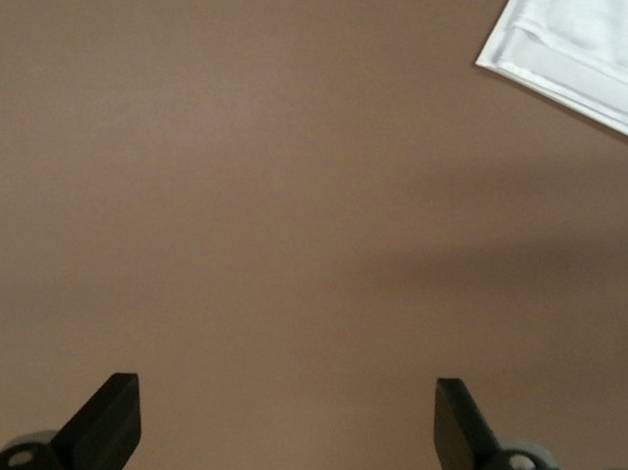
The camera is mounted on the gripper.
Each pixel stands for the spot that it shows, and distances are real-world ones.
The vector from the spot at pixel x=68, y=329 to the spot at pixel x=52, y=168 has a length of 0.172 m.
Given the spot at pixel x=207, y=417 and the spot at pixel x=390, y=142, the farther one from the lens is the spot at pixel x=207, y=417.
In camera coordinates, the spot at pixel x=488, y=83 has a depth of 0.460 m.
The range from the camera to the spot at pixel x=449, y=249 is 0.493 m.
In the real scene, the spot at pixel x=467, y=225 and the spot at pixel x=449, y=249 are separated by 0.030 m, point to point.
